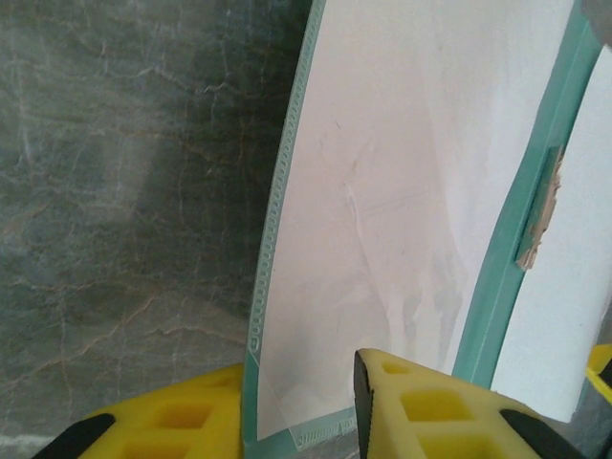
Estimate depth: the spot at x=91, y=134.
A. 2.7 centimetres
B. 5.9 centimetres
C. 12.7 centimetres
C.
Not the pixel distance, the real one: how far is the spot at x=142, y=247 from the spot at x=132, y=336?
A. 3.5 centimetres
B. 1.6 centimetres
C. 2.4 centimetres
A.
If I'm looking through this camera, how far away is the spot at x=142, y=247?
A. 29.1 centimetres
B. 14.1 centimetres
B.
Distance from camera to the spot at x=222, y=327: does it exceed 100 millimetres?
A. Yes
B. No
A.
